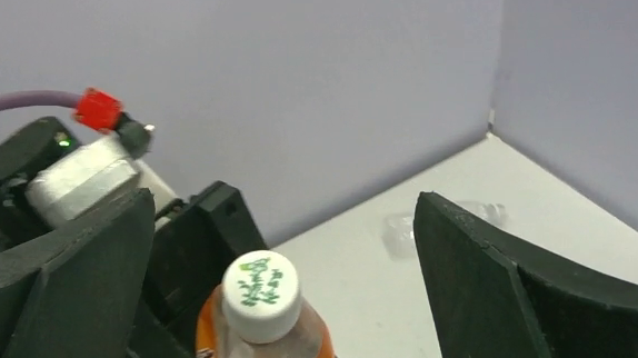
Q: Lateral offset, tool tip to the cap at column 261, row 306?
A: Maybe 0.8 centimeters to the left.
Q: Is the orange bottle at column 265, row 341 less than 10 centimeters from where the fingers end? (yes/no)
A: yes
Q: Say the depth of the cap at column 261, row 306.
A: Roughly 17.6 centimeters from the viewpoint.
